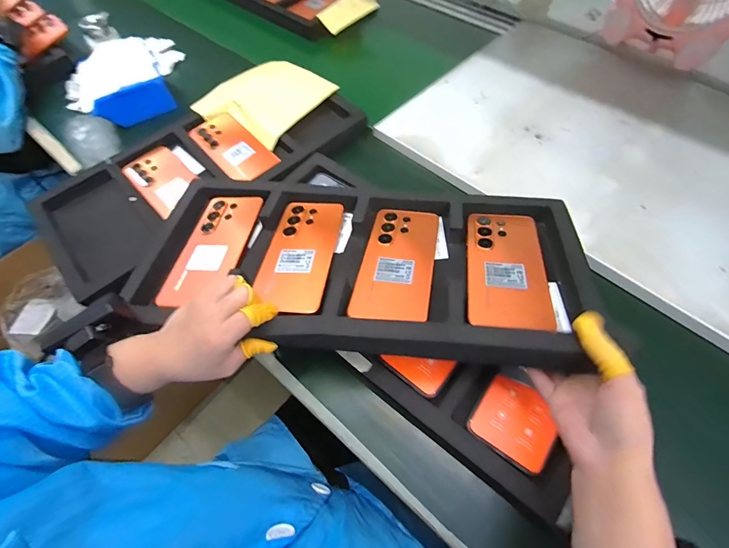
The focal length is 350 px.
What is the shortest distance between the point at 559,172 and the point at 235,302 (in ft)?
1.593

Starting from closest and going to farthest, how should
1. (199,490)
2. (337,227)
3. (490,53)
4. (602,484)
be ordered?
(602,484)
(199,490)
(337,227)
(490,53)

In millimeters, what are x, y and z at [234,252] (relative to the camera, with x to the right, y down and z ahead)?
(-154, -26, 419)

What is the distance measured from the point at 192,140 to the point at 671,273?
71.8 cm

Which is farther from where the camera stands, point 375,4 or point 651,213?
point 375,4

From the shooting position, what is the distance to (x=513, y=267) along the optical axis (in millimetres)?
366

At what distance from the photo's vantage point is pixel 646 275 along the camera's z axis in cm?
42.6

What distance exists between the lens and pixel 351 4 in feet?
2.443

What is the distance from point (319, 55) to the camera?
771 millimetres

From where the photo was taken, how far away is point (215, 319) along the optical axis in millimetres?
305

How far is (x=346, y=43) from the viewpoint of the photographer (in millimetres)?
759

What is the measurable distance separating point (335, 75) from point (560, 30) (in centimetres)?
48.2

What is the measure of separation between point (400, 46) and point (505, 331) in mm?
700

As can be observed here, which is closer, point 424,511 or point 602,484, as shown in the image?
point 602,484

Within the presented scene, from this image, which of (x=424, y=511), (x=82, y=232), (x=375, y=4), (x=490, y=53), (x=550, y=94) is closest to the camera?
(x=424, y=511)

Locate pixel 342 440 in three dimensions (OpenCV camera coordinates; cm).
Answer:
(-2.4, 18.1, 38.1)

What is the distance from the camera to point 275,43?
817mm

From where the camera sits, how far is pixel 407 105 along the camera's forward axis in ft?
1.991

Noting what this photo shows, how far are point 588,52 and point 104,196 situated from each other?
2.963ft

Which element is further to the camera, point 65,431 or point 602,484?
point 65,431

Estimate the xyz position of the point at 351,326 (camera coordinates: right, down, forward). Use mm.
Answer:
(-11, 48, 321)

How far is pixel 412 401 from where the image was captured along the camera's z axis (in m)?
0.367

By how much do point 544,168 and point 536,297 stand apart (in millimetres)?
276
